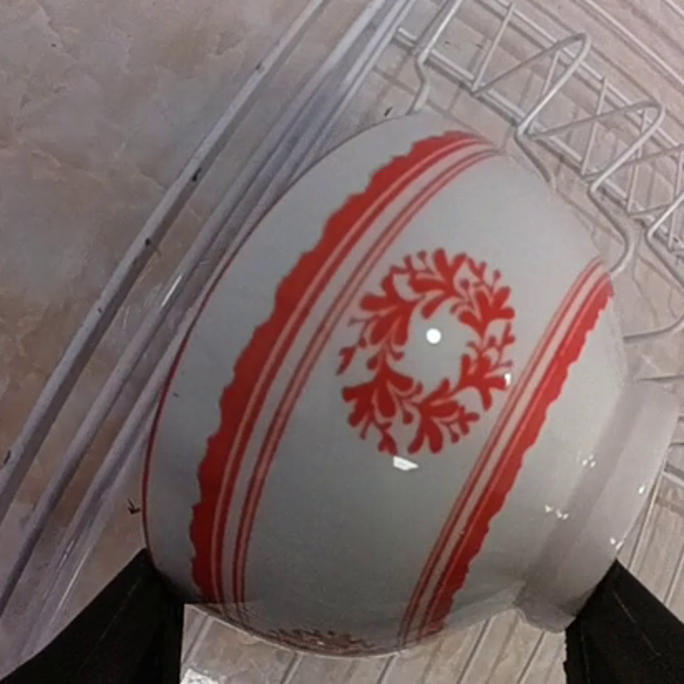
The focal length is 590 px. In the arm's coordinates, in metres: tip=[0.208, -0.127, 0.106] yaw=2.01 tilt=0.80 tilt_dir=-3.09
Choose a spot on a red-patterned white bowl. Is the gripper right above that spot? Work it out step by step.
Red-patterned white bowl: pixel (409, 444)
Where the gripper would land: (367, 576)
Gap right in the image ≈ -0.006 m (as if seen from straight overhead; perspective puts the point's pixel right of the landing spot)
Gap up in the image ≈ 0.025 m
Image right, in the arm's axes = (cos(yaw), sin(yaw)) = (cos(2.01), sin(2.01)) = (-0.425, 0.905)
Image up, in the arm's axes = (-sin(yaw), cos(yaw)) = (-0.905, -0.425)
Move = gap right × image right + gap up × image up = -0.006 × (-0.425, 0.905) + 0.025 × (-0.905, -0.425) = (-0.020, -0.016) m
New position = tip + move = (0.208, -0.127) + (-0.020, -0.016) = (0.188, -0.143) m
Distance to move = √((-0.020)² + (-0.016)²) = 0.026 m
Lined up (within 0.02 m)? 0.026 ≥ 0.02, so no
